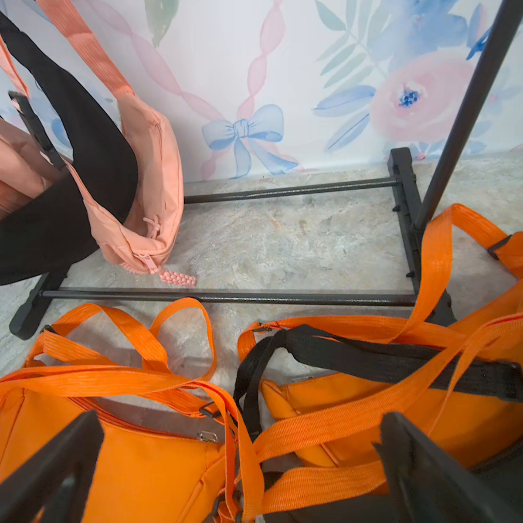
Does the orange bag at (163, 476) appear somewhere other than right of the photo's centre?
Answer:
yes
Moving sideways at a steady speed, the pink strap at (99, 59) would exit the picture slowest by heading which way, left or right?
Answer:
right
